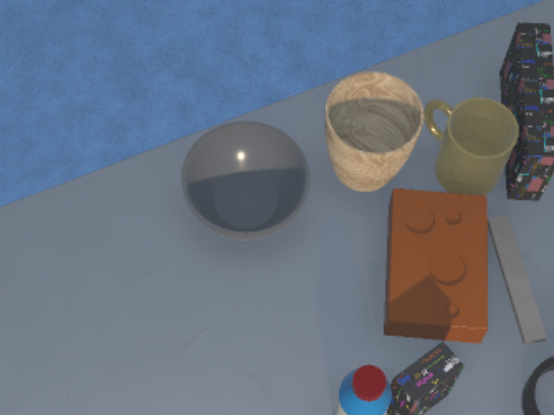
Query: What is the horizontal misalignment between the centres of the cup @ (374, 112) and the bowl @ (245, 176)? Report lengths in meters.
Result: 0.138 metres.
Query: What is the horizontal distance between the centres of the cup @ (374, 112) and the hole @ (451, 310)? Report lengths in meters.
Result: 0.203 metres.
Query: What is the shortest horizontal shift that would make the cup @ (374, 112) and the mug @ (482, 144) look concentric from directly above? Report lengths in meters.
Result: 0.114 metres.
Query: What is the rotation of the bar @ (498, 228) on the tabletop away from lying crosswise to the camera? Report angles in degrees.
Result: 79°.
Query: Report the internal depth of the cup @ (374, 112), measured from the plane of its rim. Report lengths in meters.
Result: 0.101 metres.
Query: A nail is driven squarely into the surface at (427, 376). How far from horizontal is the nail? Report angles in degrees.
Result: 90°.
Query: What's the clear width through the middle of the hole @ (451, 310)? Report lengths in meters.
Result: 0.015 metres.
